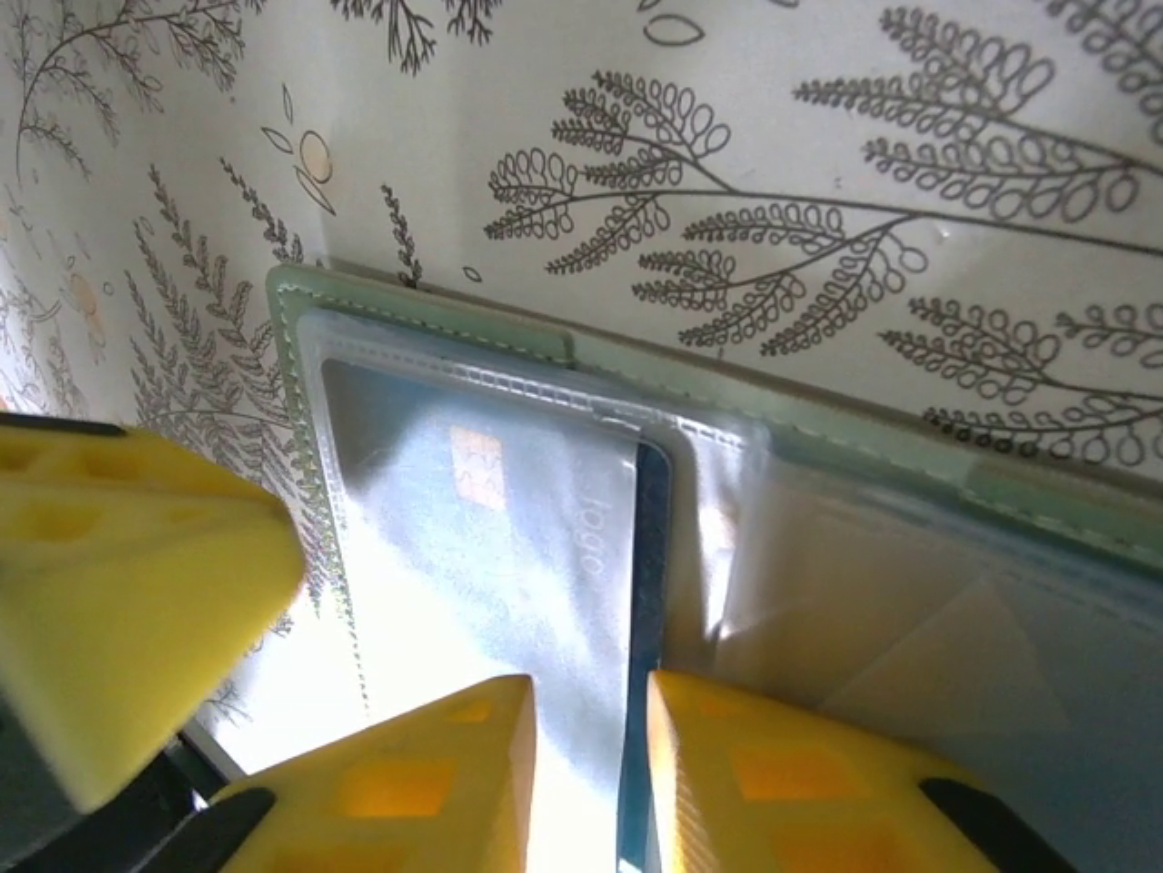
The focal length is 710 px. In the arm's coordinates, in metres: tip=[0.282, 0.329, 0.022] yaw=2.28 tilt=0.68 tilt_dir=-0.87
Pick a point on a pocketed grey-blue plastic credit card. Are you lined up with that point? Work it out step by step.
Pocketed grey-blue plastic credit card: pixel (491, 528)
Going straight down, the gripper lands at: (625, 677)
Error right in the picture ≈ -0.024 m
Error up in the picture ≈ 0.015 m
Picture right, in the arm's axes = (cos(yaw), sin(yaw)) = (cos(2.28), sin(2.28)) = (-0.651, 0.759)
Picture up, in the arm's axes = (-sin(yaw), cos(yaw)) = (-0.759, -0.651)
Move = error right * picture right + error up * picture up = -0.024 * (-0.651, 0.759) + 0.015 * (-0.759, -0.651) = (0.004, -0.028) m
Target = tip + move = (0.282, 0.329) + (0.004, -0.028) = (0.286, 0.301) m
Length of the move = sqrt(0.004^2 + (-0.028)^2) = 0.028 m
Lined up (within 0.02 m)? 0.028 >= 0.02, so no
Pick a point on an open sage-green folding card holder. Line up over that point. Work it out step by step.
Open sage-green folding card holder: pixel (291, 310)
Going straight down, the gripper lands at: (625, 677)
Error right in the picture ≈ -0.072 m
Error up in the picture ≈ 0.041 m
Picture right, in the arm's axes = (cos(yaw), sin(yaw)) = (cos(2.28), sin(2.28)) = (-0.651, 0.759)
Picture up, in the arm's axes = (-sin(yaw), cos(yaw)) = (-0.759, -0.651)
Move = error right * picture right + error up * picture up = -0.072 * (-0.651, 0.759) + 0.041 * (-0.759, -0.651) = (0.016, -0.081) m
Target = tip + move = (0.282, 0.329) + (0.016, -0.081) = (0.298, 0.248) m
Length of the move = sqrt(0.016^2 + (-0.081)^2) = 0.083 m
Lined up already (within 0.02 m)? 0.083 >= 0.02, so no
